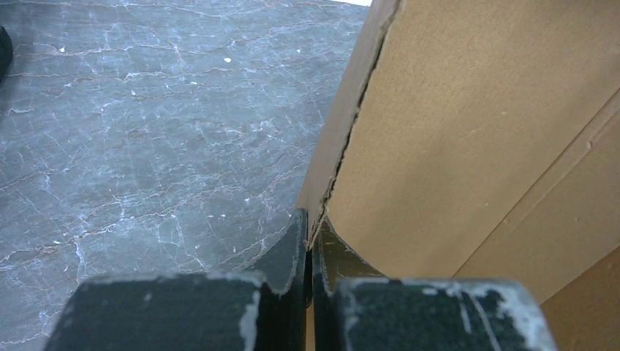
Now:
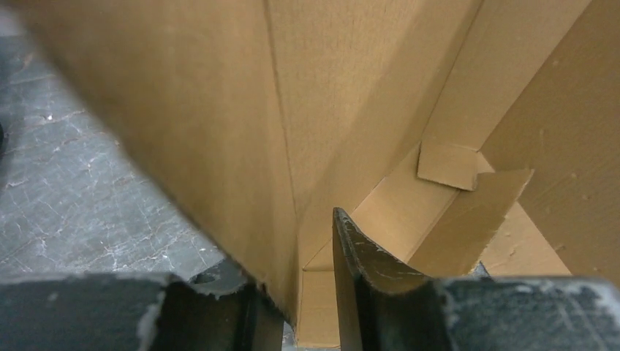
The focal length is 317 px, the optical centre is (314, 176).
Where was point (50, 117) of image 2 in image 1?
[63, 49]
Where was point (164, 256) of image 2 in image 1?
[173, 215]
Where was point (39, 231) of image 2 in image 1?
[43, 165]
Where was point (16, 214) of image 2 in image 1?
[19, 143]
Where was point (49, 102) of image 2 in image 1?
[62, 32]
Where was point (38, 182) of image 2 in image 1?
[45, 115]
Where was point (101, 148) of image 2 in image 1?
[117, 95]
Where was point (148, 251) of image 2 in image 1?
[157, 207]
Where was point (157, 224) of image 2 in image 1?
[168, 183]
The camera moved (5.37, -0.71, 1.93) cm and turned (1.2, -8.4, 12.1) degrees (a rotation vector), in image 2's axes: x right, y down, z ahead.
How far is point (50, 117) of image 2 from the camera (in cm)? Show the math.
Same point in image 1: (63, 49)
Lens distortion: small
With the camera's turn undone = (63, 49) rotated by (-1.2, 8.4, -12.1) degrees = (115, 114)
Disparity in x = 115 − 50 = 65 px
Pixels from centre = 115 − 314 = -199 px
Depth = (focal length × move right − pixels from centre × move ahead) / disparity = (317 × 5.37 − (-199) × 1.93) / 65 = (1702.29 − (-384.07)) / 65 = 2086.36 / 65 = 32.1 cm
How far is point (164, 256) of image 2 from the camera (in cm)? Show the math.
Same point in image 1: (173, 215)
Lens distortion: small
With the camera's turn undone = (173, 215) rotated by (-1.2, 8.4, -12.1) degrees = (236, 242)
Disparity in x = 236 − 164 = 72 px
Pixels from centre = 236 − 314 = -78 px
Depth = (focal length × move right − pixels from centre × move ahead) / disparity = (317 × 5.37 − (-78) × 1.93) / 72 = (1702.29 − (-150.54)) / 72 = 1852.83 / 72 = 25.7 cm
